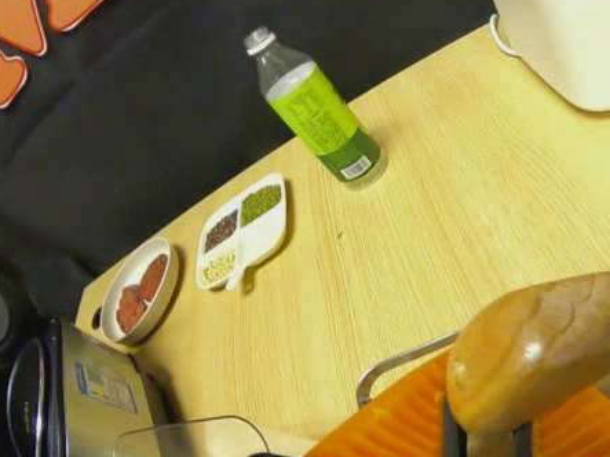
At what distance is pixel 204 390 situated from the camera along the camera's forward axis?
0.446m

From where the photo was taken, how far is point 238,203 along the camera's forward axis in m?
0.619

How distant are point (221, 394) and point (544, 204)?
371 millimetres

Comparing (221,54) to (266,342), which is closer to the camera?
(266,342)

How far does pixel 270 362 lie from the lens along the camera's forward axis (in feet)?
1.321

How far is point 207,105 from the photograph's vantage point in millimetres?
684

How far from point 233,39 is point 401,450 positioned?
0.648 m

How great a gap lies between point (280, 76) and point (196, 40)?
11.81 inches

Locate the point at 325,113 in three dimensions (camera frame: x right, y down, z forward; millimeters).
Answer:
(17, -124, 417)

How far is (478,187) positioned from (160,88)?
536mm

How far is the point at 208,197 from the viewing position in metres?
0.755

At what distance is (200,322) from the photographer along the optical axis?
0.528m

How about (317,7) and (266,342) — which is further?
(317,7)

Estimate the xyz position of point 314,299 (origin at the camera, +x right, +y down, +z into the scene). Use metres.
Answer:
(0.006, 0.075, 0.414)

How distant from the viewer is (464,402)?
94 millimetres

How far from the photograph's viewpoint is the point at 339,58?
0.631 metres
